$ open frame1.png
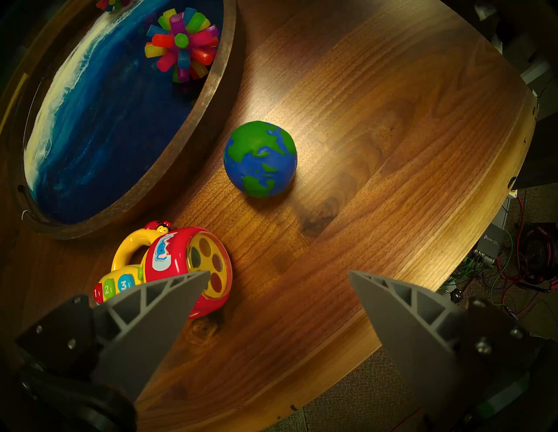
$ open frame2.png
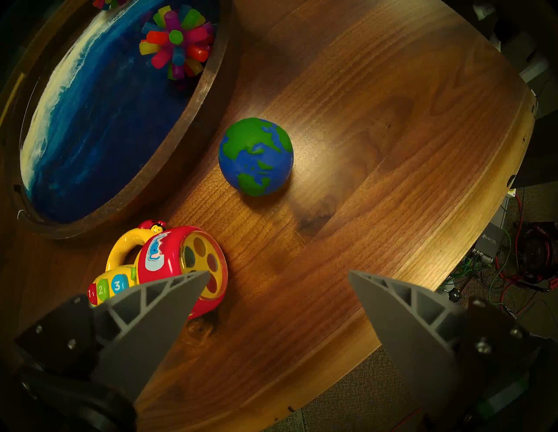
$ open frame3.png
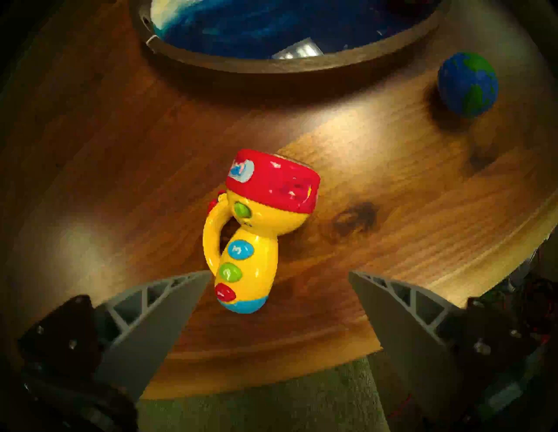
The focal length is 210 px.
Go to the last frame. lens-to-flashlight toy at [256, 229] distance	7 inches
